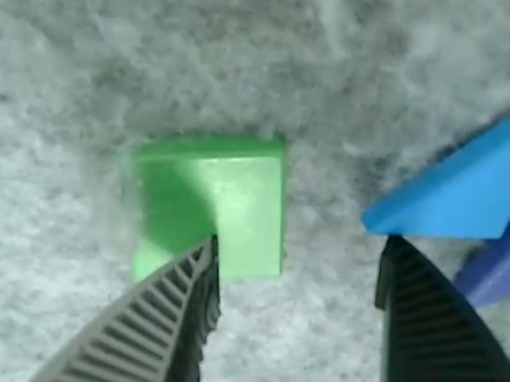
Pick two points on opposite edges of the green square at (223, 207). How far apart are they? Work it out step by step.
Physical span: about 2.9 cm
Edge pixels: (142, 208), (284, 207)
Span in the image = sqrt((284 - 142)^2 + (208 - 207)^2) = 142 px
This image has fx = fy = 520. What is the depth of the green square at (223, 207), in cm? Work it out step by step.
Distance from the camera = focal length * physical span / span in the image = 520 * 2.9 / 142 = 10.6 cm
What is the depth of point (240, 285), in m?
0.128
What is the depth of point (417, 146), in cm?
11.1
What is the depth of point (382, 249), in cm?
11.6
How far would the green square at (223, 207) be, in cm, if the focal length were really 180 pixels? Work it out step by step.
Distance from the camera = focal length * physical span / span in the image = 180 * 2.9 / 142 = 3.7 cm
